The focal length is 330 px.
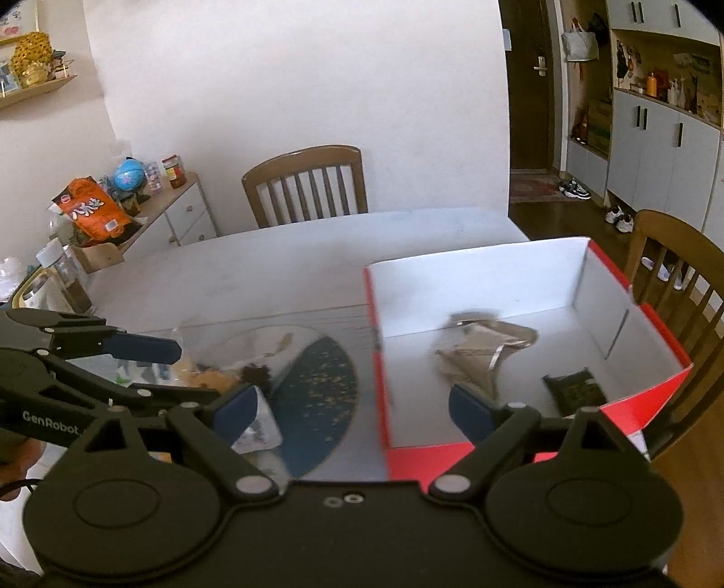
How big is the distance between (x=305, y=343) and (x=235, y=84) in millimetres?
1114

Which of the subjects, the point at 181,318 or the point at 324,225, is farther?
the point at 324,225

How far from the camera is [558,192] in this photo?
7.418 feet

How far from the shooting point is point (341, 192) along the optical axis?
49.36 inches

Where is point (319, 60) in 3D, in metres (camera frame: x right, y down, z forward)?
(-0.123, -0.880, 0.956)

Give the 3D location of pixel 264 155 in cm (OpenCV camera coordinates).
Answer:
(-35.3, -60.3, 119.9)

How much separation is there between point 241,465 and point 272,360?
14.74 inches

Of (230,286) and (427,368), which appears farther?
(230,286)

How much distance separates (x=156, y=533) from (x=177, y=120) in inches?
58.08

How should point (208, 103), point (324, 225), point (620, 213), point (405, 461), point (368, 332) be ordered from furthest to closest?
point (620, 213), point (208, 103), point (324, 225), point (368, 332), point (405, 461)

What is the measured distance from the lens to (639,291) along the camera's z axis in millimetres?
1321

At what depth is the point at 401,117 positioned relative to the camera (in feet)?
3.607

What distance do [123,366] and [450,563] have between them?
0.478 metres

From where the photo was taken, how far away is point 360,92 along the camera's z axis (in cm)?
103.7

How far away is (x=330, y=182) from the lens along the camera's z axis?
1.255 meters

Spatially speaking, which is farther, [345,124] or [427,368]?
[345,124]

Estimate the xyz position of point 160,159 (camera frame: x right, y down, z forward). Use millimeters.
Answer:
(-834, -646, 1179)

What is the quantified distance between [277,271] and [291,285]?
58 millimetres

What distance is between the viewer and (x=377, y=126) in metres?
1.127

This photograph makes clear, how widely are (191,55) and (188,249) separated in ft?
2.832

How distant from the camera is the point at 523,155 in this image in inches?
99.34

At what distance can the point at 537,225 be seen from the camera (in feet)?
6.454

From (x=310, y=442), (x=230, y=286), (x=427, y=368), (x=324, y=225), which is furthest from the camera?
(x=324, y=225)
